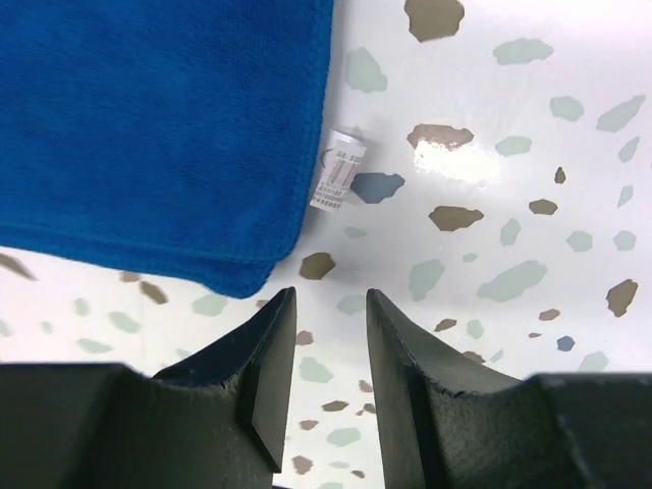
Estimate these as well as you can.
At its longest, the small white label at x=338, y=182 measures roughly 2.9 centimeters.
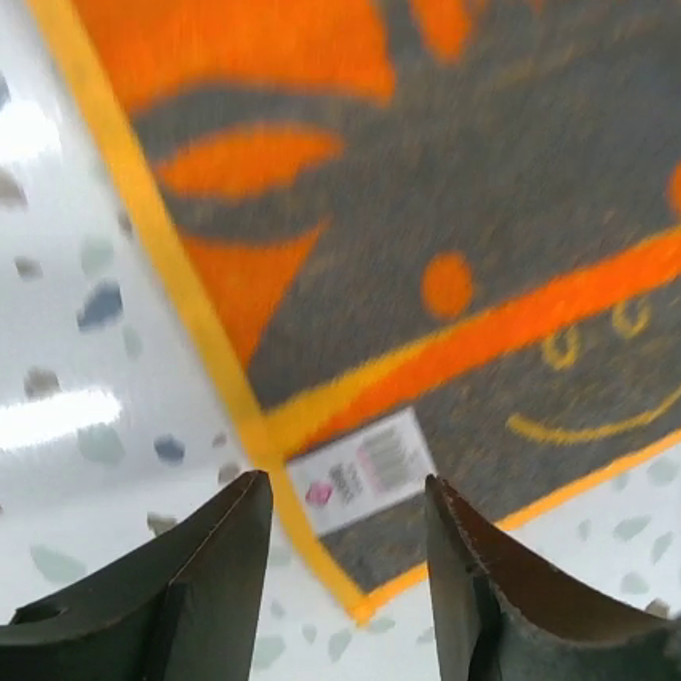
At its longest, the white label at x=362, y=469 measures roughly 4.7 centimeters.
